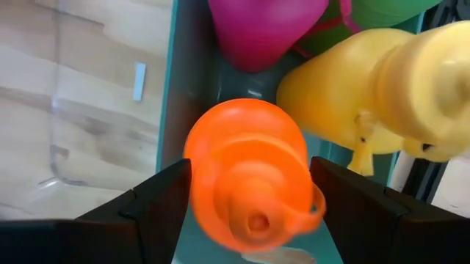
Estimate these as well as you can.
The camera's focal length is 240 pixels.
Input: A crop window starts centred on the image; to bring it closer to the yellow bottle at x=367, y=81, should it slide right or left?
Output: right
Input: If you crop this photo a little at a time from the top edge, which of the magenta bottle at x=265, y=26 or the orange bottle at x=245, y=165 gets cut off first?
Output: the magenta bottle
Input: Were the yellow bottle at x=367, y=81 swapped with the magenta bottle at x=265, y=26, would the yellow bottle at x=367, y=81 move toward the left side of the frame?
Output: yes
